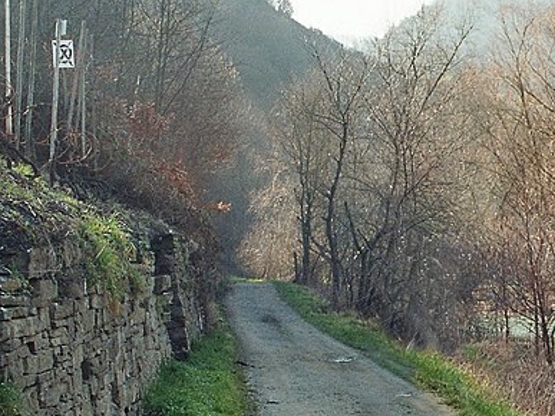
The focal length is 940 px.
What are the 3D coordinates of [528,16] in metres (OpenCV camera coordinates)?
(6.52, -4.97, 24.37)

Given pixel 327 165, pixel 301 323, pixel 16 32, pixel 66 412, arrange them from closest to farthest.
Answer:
pixel 66 412
pixel 16 32
pixel 301 323
pixel 327 165

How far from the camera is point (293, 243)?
40.6m

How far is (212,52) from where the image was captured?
100.0 feet

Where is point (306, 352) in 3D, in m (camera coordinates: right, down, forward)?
(0.61, 3.07, 19.92)

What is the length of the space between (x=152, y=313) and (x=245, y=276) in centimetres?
3521

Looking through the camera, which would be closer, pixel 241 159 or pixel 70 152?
pixel 70 152

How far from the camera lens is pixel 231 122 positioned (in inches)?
1306

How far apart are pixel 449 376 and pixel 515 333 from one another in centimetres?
713

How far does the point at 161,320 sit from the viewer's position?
46.6ft

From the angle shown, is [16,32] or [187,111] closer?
[16,32]

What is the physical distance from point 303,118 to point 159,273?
18.4 metres

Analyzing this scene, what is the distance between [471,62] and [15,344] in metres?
24.7

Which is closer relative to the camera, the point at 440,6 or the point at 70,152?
the point at 70,152

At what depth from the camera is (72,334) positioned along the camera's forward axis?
783 cm

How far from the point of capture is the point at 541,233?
17.9 meters

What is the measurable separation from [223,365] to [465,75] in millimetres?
14506

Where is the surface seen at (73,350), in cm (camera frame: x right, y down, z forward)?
(-166, 117, 782)

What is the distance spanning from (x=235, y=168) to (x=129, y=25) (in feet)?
63.1

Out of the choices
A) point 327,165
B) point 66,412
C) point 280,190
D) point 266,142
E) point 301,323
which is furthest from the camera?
point 266,142

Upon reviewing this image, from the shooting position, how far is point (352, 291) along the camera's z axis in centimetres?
2925

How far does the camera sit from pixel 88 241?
9.03m

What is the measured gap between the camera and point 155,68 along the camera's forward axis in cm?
2630
